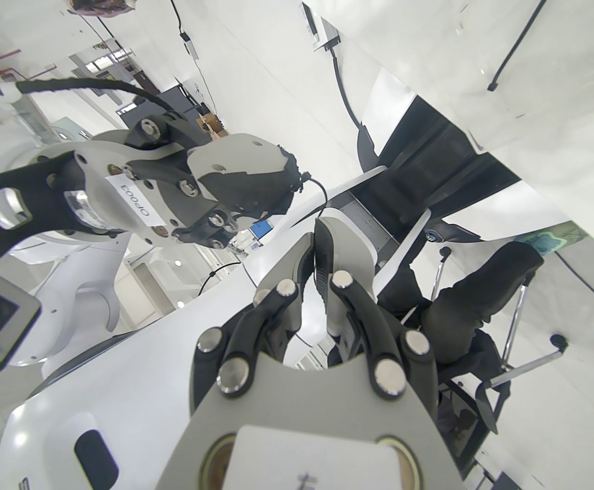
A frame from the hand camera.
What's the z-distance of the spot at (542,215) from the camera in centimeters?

47.6 cm

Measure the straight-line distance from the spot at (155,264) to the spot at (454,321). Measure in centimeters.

668.0 cm

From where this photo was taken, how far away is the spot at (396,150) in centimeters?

65.8 cm

